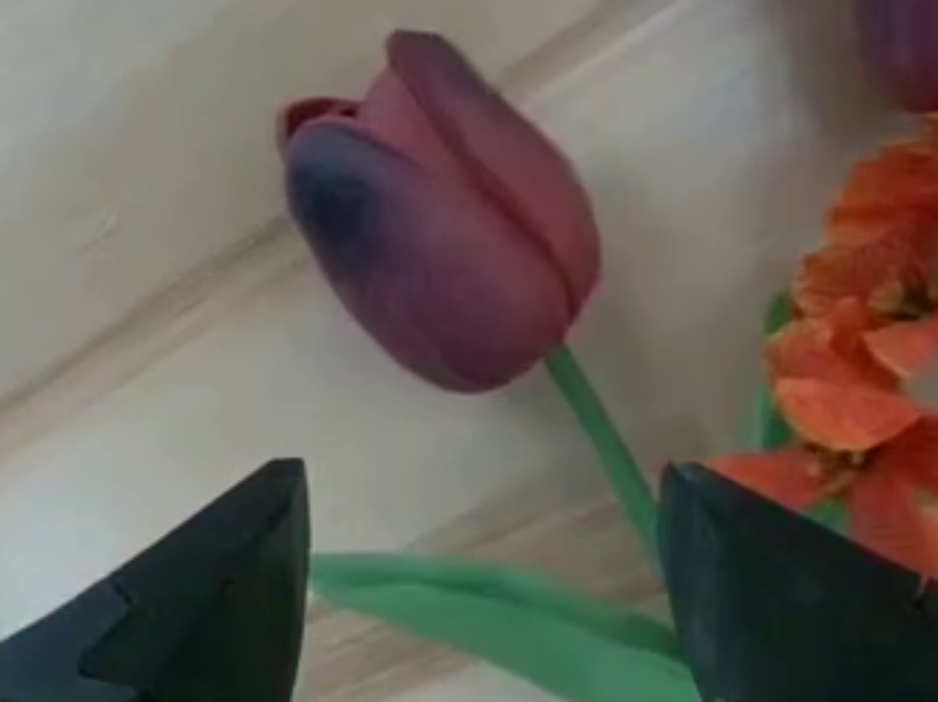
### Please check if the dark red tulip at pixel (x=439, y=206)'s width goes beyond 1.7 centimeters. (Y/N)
Y

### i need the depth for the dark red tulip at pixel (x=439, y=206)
11.2 centimeters

